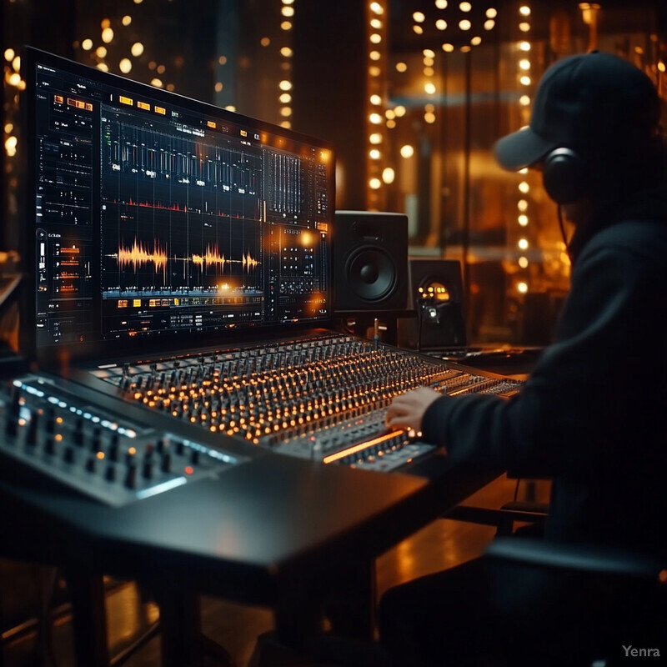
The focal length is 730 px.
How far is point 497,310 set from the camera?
568cm

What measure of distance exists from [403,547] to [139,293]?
196 centimetres

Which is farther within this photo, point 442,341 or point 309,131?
point 309,131

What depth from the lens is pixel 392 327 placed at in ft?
7.34

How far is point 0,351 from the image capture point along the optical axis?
39.3 inches

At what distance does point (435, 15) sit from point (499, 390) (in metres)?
4.44

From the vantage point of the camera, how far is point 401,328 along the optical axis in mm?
2609

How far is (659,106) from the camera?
3.23ft

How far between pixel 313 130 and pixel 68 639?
216cm

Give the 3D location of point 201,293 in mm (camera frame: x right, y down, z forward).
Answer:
(-267, -80, 1470)

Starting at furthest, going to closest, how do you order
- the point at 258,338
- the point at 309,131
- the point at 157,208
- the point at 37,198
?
the point at 309,131
the point at 258,338
the point at 157,208
the point at 37,198

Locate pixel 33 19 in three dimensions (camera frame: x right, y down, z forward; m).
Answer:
(-1.20, -1.25, 2.91)

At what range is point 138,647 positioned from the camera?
1.70 m

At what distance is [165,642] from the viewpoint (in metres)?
1.39

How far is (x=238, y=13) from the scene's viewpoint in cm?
364

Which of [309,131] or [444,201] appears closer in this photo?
[309,131]

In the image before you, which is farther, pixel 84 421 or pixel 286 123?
pixel 286 123

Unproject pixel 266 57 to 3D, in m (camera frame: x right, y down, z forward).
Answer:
(-0.32, -1.31, 3.46)

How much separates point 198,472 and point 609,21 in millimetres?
5406

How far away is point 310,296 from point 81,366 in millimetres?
781

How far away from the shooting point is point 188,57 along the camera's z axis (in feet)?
12.2

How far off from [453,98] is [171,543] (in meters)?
5.58

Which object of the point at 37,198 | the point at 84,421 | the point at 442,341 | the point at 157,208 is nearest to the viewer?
the point at 84,421
